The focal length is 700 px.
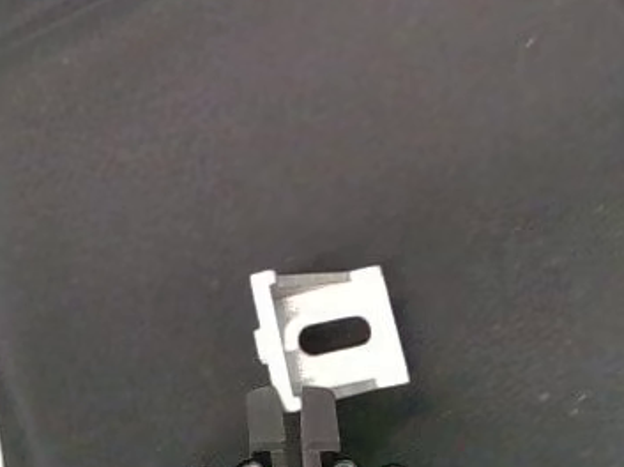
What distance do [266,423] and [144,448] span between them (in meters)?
0.09

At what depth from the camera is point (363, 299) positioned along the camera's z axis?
0.20 m

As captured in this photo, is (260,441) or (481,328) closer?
(260,441)

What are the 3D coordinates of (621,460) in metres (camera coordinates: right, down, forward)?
(0.088, 0.065, 0.218)

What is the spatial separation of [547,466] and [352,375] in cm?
6.9

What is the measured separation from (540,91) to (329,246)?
96 mm

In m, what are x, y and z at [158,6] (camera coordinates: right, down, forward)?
(-0.063, -0.094, 0.276)

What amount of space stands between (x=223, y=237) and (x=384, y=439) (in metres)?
0.08

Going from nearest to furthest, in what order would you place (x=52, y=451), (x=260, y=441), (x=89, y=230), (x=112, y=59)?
(x=260, y=441)
(x=52, y=451)
(x=89, y=230)
(x=112, y=59)

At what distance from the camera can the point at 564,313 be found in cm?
23.1

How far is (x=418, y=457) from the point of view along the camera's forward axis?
0.22 meters

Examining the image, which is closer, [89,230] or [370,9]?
[89,230]

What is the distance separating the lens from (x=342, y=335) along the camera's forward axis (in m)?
0.22

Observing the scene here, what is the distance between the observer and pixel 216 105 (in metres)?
0.26

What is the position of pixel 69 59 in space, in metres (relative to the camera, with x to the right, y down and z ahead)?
(-0.098, -0.071, 0.269)

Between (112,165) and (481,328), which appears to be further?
(112,165)

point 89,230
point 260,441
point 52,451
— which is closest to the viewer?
point 260,441

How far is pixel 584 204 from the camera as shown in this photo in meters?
0.24

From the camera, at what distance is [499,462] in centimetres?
21.8

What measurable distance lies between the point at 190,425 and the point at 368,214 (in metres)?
0.09

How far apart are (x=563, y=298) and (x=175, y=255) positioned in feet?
0.42

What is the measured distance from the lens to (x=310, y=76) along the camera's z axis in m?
0.26

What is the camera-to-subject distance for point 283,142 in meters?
0.25
